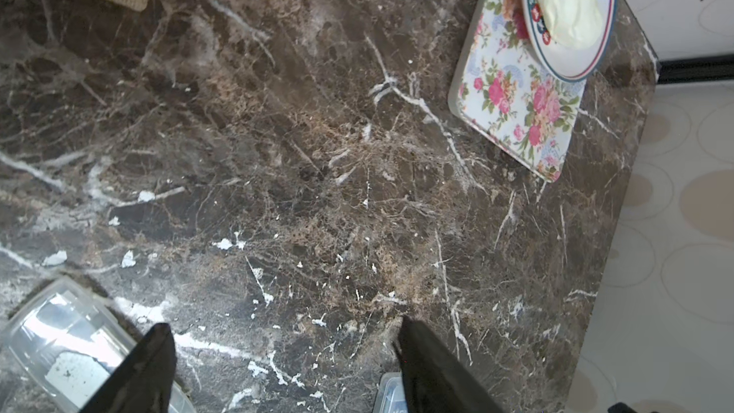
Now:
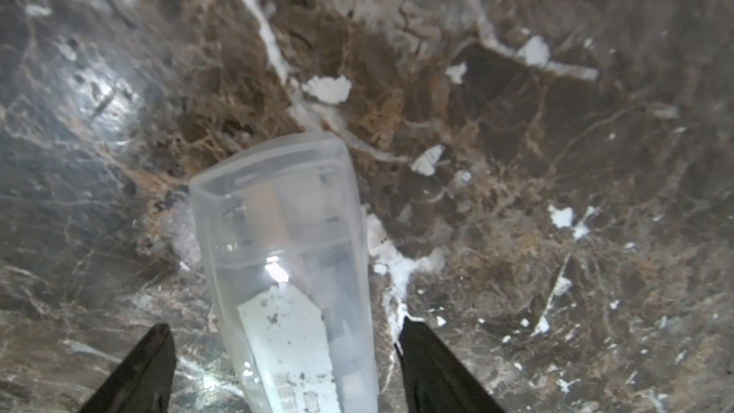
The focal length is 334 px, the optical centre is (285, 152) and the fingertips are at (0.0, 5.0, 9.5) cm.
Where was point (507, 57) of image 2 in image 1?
[134, 204]
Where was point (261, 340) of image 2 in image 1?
[67, 388]
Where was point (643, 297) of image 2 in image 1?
[312, 252]
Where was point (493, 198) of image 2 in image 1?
[177, 256]
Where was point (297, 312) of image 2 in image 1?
[78, 364]
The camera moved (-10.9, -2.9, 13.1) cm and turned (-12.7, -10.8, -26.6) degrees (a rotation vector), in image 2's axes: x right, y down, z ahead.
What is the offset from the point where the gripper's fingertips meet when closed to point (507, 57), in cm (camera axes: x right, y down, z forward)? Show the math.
In image 1: (134, 204)
Lens distortion: small
Without the rotation = (134, 204) rotated by (12.7, 10.8, 26.6) degrees = (211, 76)
Parallax in x = 211 - 507 = -296 px
Pixels from centre = 211 - 285 = -74 px
Depth = (focal length · move right - pixels from centre · move ahead) / parallax = (334 · (-10.9) - (-74) · 13.1) / (-296) = (-3640.6 - (-969.4)) / (-296) = -2671.2 / (-296) = 9.0 cm
Right of the camera ≈ 6.0 cm
Down from the camera ≈ -2.4 cm
Offset = (right, down, depth) - fingertips = (6.0, -2.4, 9.0) - (0.0, 5.0, 9.5) = (6.0, -7.4, -0.5) cm
Would the fingertips close on that exact spot? no
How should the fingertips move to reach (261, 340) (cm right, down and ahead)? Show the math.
In image 1: (67, 388)
Lens distortion: small
Without the rotation = (67, 388) rotated by (12.7, 10.8, 26.6) degrees = (110, 192)
Parallax in x = 110 - 261 = -151 px
Pixels from centre = 110 - 285 = -175 px
Depth = (focal length · move right - pixels from centre · move ahead) / parallax = (334 · (-10.9) - (-175) · 13.1) / (-151) = (-3640.6 - (-2292.5)) / (-151) = -1348.1 / (-151) = 8.9 cm
Right of the camera ≈ -0.6 cm
Down from the camera ≈ 4.7 cm
Offset = (right, down, depth) - fingertips = (-0.6, 4.7, 8.9) - (0.0, 5.0, 9.5) = (-0.6, -0.3, -0.6) cm
Would the fingertips close on that exact spot? yes
